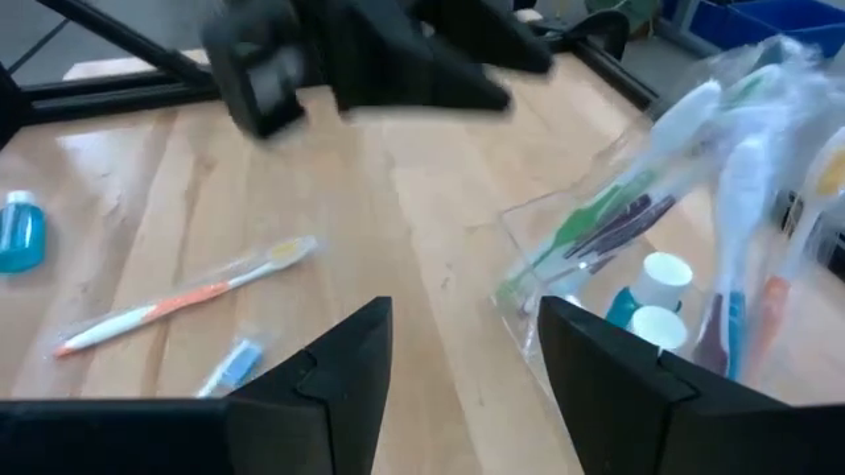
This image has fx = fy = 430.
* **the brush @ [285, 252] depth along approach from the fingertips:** 215 mm
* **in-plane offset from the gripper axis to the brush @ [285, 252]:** 121 mm to the left / 73 mm down
